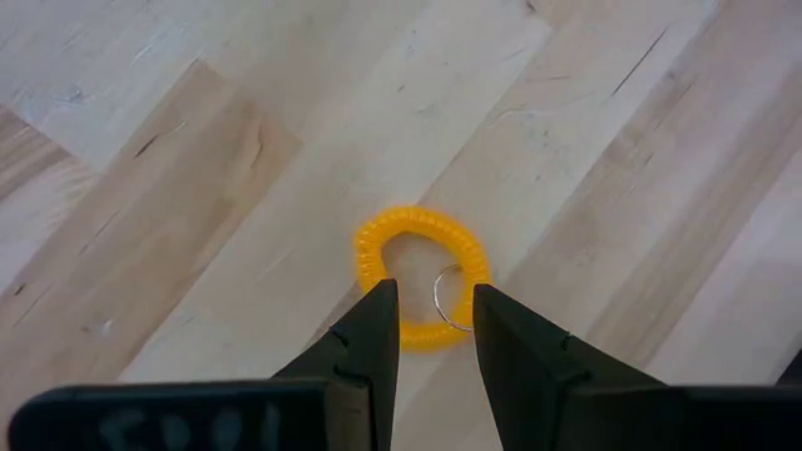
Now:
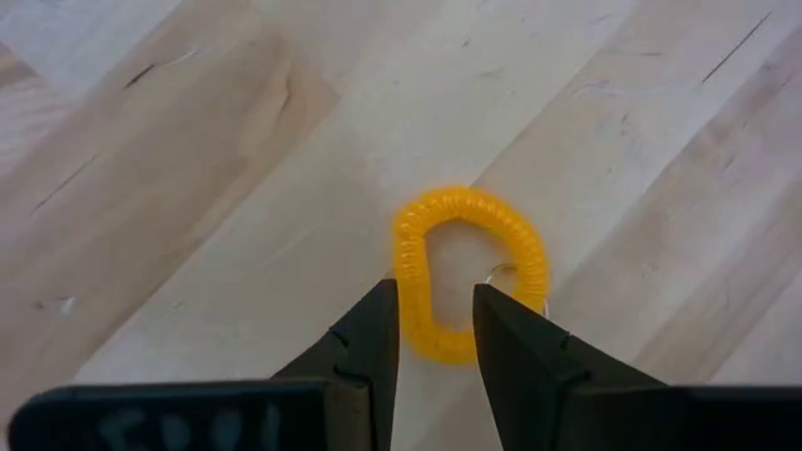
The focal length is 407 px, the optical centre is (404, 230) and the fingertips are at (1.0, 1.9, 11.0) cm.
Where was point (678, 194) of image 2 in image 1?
[604, 191]
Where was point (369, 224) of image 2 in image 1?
[333, 243]
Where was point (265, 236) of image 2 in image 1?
[253, 259]
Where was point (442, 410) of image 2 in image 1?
[413, 395]
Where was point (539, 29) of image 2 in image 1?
[461, 69]
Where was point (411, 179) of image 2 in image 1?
[365, 203]
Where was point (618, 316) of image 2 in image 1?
[563, 301]
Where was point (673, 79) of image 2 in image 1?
[585, 95]
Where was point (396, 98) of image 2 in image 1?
[349, 138]
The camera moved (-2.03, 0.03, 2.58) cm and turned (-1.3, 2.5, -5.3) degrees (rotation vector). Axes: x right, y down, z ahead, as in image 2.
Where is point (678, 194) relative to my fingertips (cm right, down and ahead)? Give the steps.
Same point in image 1: (604, 191)
Lens distortion: small
Without the rotation = (604, 191) rotated by (1.3, -2.5, 5.3) degrees = (586, 200)
Parallax in x = 586 − 678 = -92 px
Pixels from centre = 586 − 404 = 182 px
Depth = (focal length × move right − pixels from centre × move ahead) ÷ parallax = (407 × (-2.03) − 182 × 2.58) ÷ (-92) = (-826.21 − 469.56) ÷ (-92) = -1295.77 ÷ (-92) = 14.1 cm
Right of the camera = (x − centre x) × depth ÷ focal length = (678 − 404) × 14.1 ÷ 407 = 9.5 cm
Down from the camera = (y − centre y) × depth ÷ focal length = (194 − 230) × 14.1 ÷ 407 = -1.2 cm
Offset = (right, down, depth) − fingertips = (9.5, -1.2, 14.1) − (1.0, 1.9, 11.0) = (8.5, -3.1, 3.1) cm
Would the fingertips close on that exact spot? no
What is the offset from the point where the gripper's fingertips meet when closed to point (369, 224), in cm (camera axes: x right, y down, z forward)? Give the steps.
Same point in image 1: (333, 243)
Lens distortion: small
Without the rotation = (333, 243) rotated by (1.3, -2.5, 5.3) degrees = (314, 226)
Parallax in x = 314 − 369 = -55 px
Pixels from centre = 314 − 404 = -90 px
Depth = (focal length × move right − pixels from centre × move ahead) ÷ parallax = (407 × (-2.03) − (-90) × 2.58) ÷ (-55) = (-826.21 − (-232.2)) ÷ (-55) = -594.01 ÷ (-55) = 10.8 cm
Right of the camera = (x − centre x) × depth ÷ focal length = (369 − 404) × 10.8 ÷ 407 = -0.9 cm
Down from the camera = (y − centre y) × depth ÷ focal length = (224 − 230) × 10.8 ÷ 407 = -0.2 cm
Offset = (right, down, depth) − fingertips = (-0.9, -0.2, 10.8) − (1.0, 1.9, 11.0) = (-1.9, -2.1, -0.2) cm
Would the fingertips close on that exact spot? no
